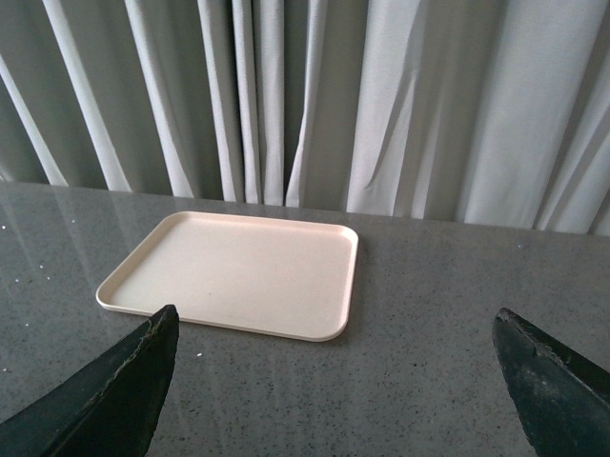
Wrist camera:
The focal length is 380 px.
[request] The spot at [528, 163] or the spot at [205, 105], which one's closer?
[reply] the spot at [528, 163]
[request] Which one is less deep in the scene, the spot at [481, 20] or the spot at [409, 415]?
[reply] the spot at [409, 415]
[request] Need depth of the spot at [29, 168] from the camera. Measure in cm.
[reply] 75.8 cm
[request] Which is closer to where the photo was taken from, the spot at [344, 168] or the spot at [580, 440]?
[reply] the spot at [580, 440]
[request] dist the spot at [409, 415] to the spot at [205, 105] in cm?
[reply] 52.4 cm
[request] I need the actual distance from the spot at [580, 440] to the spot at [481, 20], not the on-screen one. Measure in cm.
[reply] 51.2 cm
